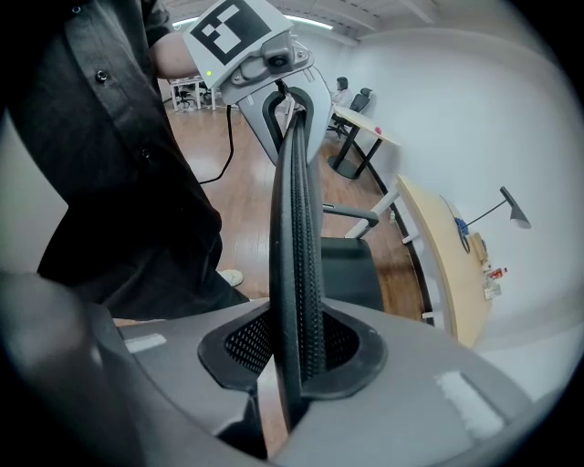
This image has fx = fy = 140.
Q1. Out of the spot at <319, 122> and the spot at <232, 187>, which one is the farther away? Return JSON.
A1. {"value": "spot at <232, 187>"}

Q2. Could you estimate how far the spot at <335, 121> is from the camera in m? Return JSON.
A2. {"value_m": 2.67}

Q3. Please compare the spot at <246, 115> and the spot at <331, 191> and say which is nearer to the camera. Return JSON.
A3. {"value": "spot at <246, 115>"}

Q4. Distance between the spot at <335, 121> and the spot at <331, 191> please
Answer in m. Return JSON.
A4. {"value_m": 2.34}

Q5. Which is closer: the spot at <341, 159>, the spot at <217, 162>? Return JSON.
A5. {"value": "spot at <217, 162>"}

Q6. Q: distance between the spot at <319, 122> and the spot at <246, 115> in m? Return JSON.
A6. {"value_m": 0.09}

